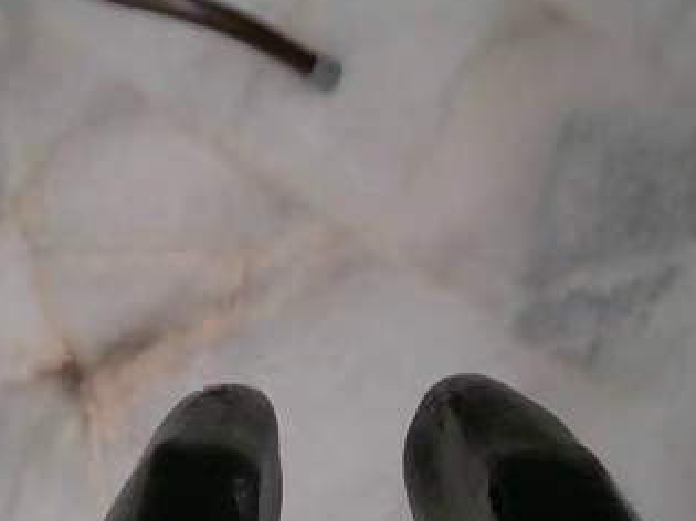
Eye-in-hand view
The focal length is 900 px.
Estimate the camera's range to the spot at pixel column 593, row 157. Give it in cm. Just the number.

76.0

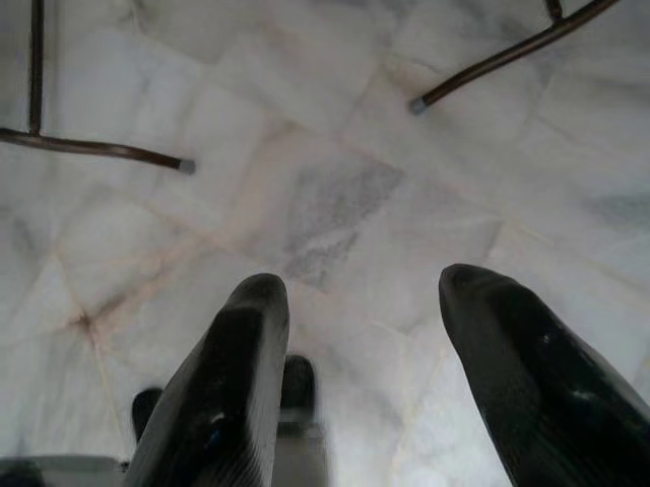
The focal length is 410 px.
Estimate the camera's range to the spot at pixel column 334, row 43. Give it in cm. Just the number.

81.2

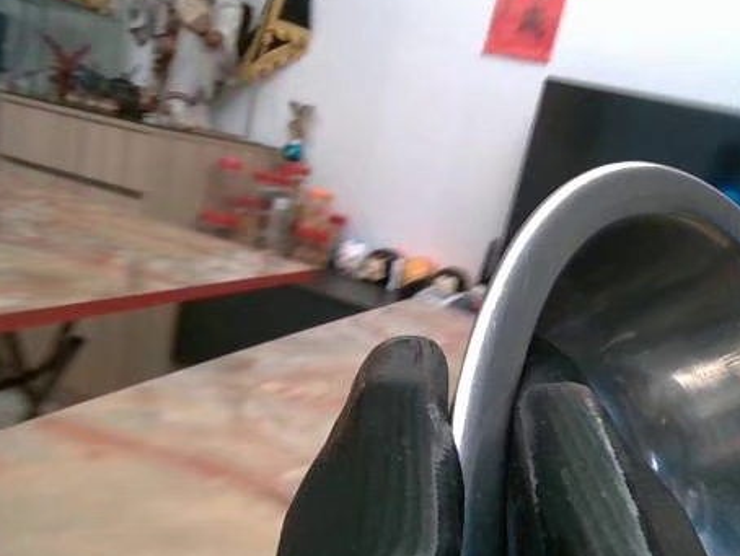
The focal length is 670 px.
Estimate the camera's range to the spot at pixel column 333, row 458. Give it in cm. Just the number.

6.6

